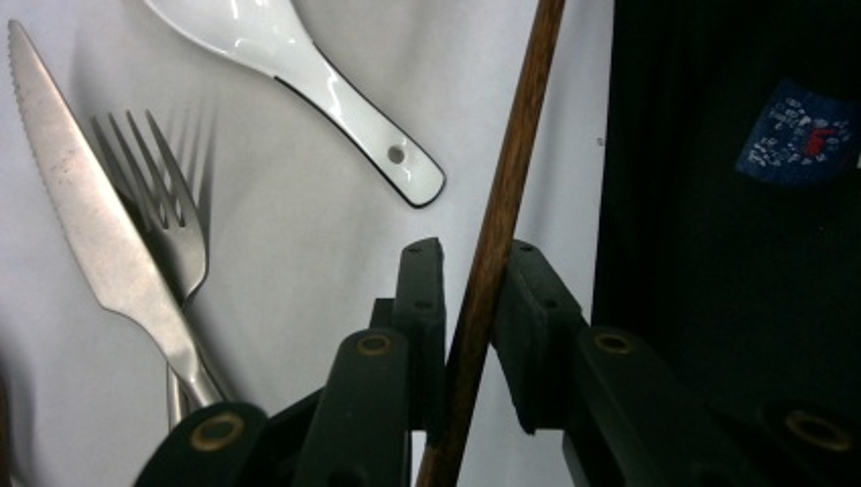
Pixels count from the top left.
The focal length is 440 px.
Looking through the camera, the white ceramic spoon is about six inches away.
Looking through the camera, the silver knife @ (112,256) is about six inches away.
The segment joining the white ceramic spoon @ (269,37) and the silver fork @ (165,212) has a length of three inches.
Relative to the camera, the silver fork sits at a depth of six inches.
